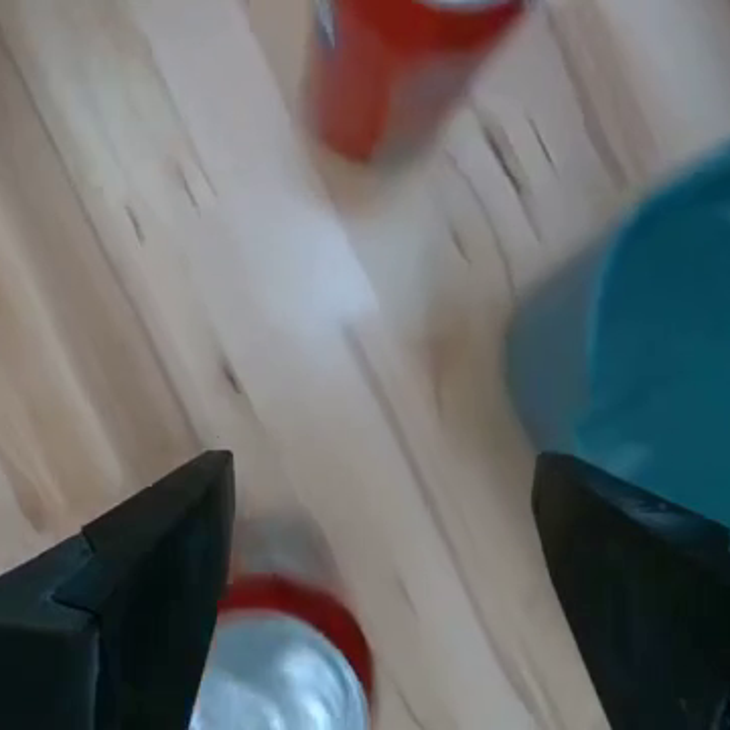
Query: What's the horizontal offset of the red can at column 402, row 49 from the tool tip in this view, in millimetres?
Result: right by 11 millimetres
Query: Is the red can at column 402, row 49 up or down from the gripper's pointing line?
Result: up
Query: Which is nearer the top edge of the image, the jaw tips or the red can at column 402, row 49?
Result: the red can at column 402, row 49
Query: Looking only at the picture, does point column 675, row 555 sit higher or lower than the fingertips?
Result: lower
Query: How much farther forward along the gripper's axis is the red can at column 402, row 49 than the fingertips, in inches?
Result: 4.5 inches
